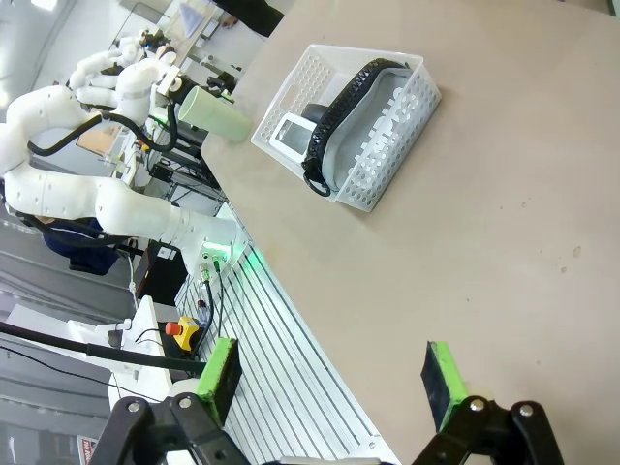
Calculate the distance from the surface at <493, 268> to the surface at <316, 263>.
A) 0.496 metres B) 0.266 metres C) 0.924 metres D) 0.143 metres
Answer: B
What's the extra depth of the surface at <177, 267> beyond the surface at <493, 268>?
A) 1.193 metres B) 2.516 metres C) 1.733 metres
Answer: C
How far apart are the surface at <41, 385> and the surface at <479, 354> in real space, point to point?
A) 0.693 metres B) 6.301 metres C) 1.447 metres D) 3.019 metres
Answer: D
In this photo, does the surface at <570, 378> lie less than 0.097 metres from the point the shot was taken from?
A) No B) Yes
Answer: A
How much is the distance from the surface at <547, 366> to the surface at <570, 378>?
Answer: 0.026 metres
In this picture, how far from the camera is the surface at <547, 366>?
A) 2.515 metres B) 1.176 metres C) 0.257 metres D) 0.550 metres
Answer: C
Report the depth difference of the surface at <316, 263> with respect to the surface at <479, 354>.
A) 0.437 metres B) 0.212 metres
Answer: B
